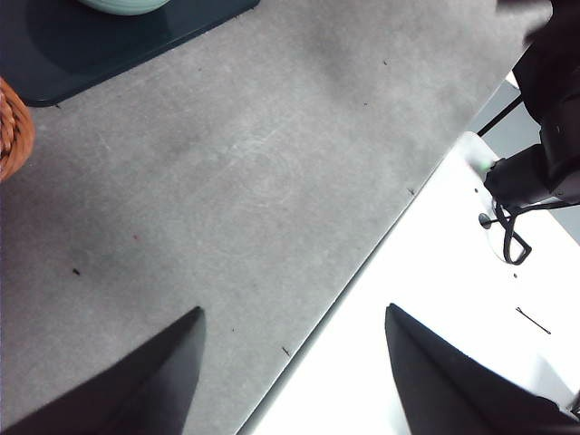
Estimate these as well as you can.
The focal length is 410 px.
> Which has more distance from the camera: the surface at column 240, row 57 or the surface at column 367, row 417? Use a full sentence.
Between the surface at column 367, row 417 and the surface at column 240, row 57, the object deeper in the scene is the surface at column 240, row 57.
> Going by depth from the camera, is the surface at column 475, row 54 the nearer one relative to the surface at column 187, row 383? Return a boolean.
False
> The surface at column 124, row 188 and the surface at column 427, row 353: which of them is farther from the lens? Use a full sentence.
Comparing the surface at column 427, row 353 and the surface at column 124, row 188, the more distant object is the surface at column 124, row 188.
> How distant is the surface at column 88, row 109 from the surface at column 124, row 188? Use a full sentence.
Going straight from the surface at column 124, row 188 to the surface at column 88, row 109 covers 66 mm.
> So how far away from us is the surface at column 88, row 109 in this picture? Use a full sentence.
The distance between the lens and the surface at column 88, row 109 is 305 mm.
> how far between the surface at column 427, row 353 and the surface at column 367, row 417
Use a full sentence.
The segment joining the surface at column 427, row 353 and the surface at column 367, row 417 has a length of 277 mm.
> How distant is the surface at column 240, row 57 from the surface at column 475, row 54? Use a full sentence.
The surface at column 475, row 54 and the surface at column 240, row 57 are 369 mm apart.
